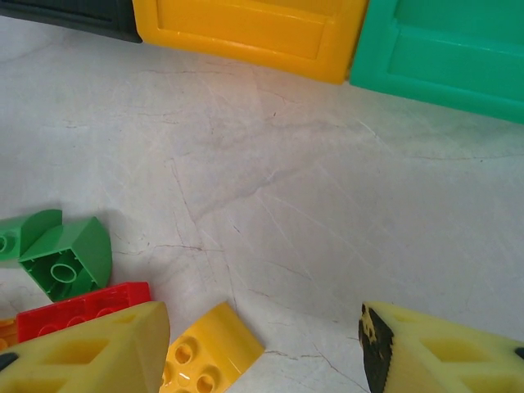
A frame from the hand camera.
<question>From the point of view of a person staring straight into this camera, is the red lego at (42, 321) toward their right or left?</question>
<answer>Right</answer>
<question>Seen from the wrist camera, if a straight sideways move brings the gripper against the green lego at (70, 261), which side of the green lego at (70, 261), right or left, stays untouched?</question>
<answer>Left</answer>
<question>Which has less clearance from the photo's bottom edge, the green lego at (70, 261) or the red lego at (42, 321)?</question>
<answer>The red lego</answer>
